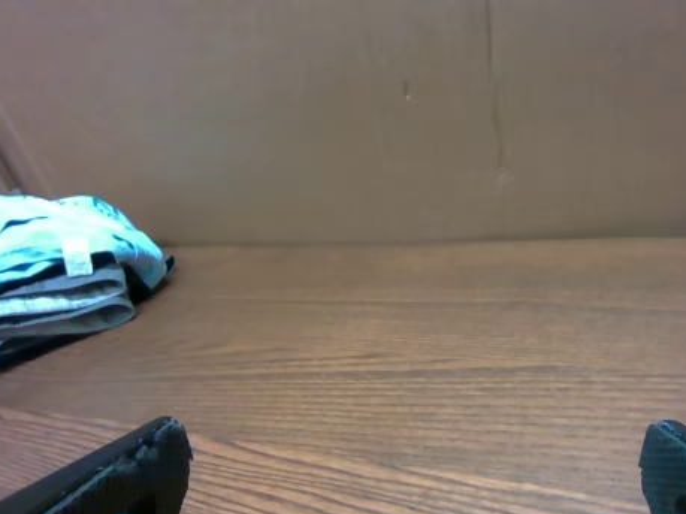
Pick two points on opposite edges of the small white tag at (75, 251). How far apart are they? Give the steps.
Physical size ≈ 4.7 cm
Edges: (74, 237), (79, 276)
Size in pixels = sqrt((79 - 74)^2 + (276 - 237)^2) = 39 px
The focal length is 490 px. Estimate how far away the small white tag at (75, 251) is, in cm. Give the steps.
Depth = focal length * physical size / size in pixels = 490 * 4.7 / 39 = 59.1 cm
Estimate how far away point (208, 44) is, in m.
0.611
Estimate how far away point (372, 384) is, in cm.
41.0
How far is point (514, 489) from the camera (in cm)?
29.6
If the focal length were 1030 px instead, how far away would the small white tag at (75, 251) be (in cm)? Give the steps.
Depth = focal length * physical size / size in pixels = 1030 * 4.7 / 39 = 124.1 cm
